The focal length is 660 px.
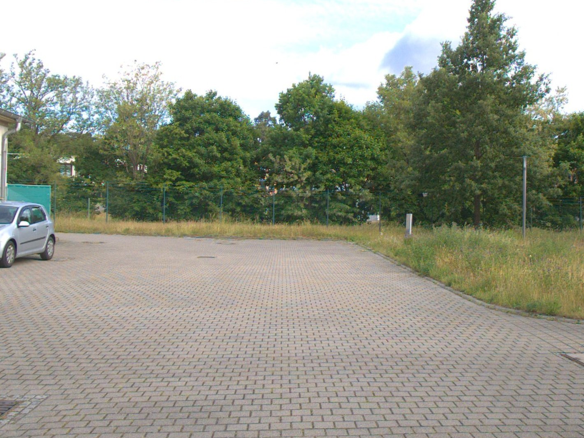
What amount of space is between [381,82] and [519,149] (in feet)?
69.2

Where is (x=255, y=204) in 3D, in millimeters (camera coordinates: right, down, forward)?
(-2726, -1034, 50468)

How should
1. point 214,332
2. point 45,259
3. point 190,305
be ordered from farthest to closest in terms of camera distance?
point 45,259 → point 190,305 → point 214,332

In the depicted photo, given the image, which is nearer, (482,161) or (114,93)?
(482,161)

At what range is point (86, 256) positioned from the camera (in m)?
19.4

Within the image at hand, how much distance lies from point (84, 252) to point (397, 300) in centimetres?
1264

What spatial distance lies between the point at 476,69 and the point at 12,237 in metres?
26.6

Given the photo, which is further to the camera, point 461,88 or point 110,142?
point 110,142

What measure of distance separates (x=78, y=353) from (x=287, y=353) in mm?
2278

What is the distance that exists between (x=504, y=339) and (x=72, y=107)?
159 ft

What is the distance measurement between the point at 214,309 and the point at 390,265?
8409mm

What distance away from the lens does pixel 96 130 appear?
51.9m

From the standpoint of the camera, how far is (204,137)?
49.0m

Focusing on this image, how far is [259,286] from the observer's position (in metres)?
12.5

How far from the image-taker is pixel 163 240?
89.9 feet

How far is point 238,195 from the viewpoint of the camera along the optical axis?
49822 millimetres

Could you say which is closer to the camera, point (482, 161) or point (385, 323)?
point (385, 323)

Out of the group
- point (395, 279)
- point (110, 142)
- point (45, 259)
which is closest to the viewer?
point (395, 279)

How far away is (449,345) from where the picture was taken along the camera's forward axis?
7525 mm

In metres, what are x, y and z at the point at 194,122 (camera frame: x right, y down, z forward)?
(-7.20, -6.82, 49.55)

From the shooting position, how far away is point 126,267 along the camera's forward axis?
16.3 m

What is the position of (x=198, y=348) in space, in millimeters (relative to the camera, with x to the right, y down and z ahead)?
(-1038, 1381, 7507)

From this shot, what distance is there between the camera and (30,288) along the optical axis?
11.9 metres
